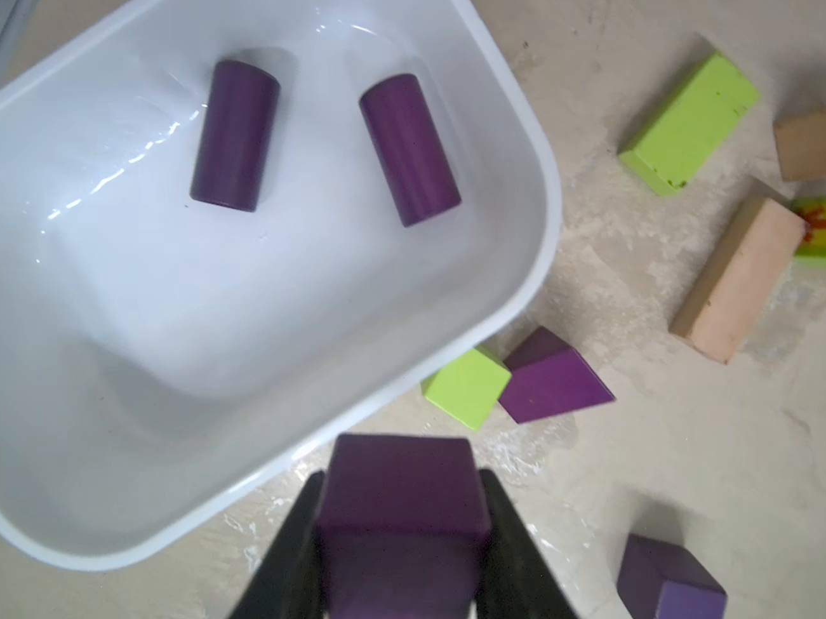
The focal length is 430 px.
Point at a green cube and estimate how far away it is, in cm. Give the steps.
Pixel: (717, 95)
Endpoints: (666, 103), (716, 148)
Apparent size = √((716 - 666)² + (148 - 103)²) = 67 px
Physical size ≈ 3.1 cm
Depth = focal length × physical size / apparent size = 430 × 3.1 / 67 = 19.9 cm
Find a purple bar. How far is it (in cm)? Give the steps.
Pixel: (407, 145)
Endpoints: (384, 80), (433, 215)
Apparent size = √((433 - 384)² + (215 - 80)²) = 144 px
Physical size ≈ 5.9 cm
Depth = focal length × physical size / apparent size = 430 × 5.9 / 144 = 17.6 cm
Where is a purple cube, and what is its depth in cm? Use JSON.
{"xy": [674, 598], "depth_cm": 19.1}
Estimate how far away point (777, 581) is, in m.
0.221
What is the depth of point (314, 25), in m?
0.207
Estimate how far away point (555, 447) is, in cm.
22.0
